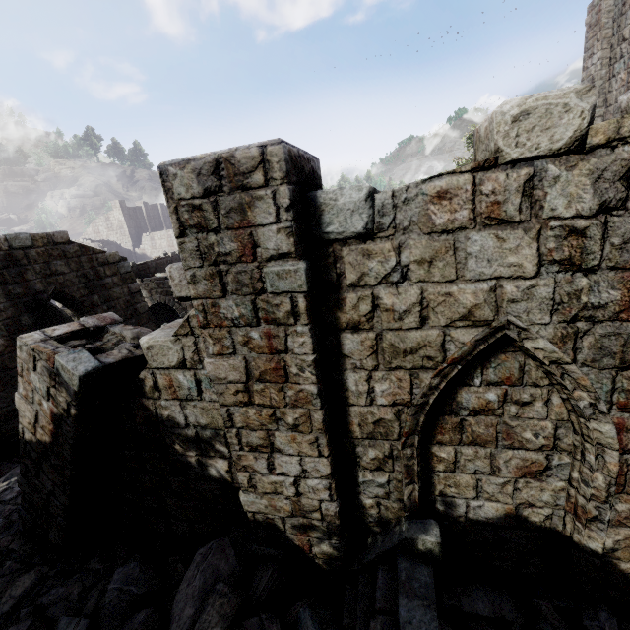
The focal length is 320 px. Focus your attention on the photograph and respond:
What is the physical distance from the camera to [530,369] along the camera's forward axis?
3.37m

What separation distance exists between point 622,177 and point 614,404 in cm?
206

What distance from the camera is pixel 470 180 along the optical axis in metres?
2.71

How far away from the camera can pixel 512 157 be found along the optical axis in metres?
2.57

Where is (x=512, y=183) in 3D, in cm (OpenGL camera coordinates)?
(166, 110, -265)

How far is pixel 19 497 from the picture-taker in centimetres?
731

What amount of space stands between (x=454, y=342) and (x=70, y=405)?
487 cm

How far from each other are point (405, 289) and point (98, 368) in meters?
3.99

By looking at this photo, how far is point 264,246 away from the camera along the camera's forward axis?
3.00 meters

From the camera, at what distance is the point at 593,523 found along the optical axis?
11.5 feet

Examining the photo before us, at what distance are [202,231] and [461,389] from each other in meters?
3.30

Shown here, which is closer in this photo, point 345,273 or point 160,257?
point 345,273

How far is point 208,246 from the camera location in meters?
3.14

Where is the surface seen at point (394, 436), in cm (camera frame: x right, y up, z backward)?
(94, -145, -375)

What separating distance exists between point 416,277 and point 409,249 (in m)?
0.28

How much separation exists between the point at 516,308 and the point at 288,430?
8.85ft

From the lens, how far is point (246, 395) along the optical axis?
3641mm

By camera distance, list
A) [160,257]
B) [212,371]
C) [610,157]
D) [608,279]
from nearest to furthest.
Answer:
[610,157]
[608,279]
[212,371]
[160,257]

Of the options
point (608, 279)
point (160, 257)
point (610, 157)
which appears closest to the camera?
point (610, 157)

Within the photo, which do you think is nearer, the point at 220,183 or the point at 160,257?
the point at 220,183

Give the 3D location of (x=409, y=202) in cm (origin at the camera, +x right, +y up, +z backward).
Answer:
(87, 103, -288)

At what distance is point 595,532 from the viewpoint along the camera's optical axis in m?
3.50

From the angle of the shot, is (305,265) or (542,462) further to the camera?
(542,462)
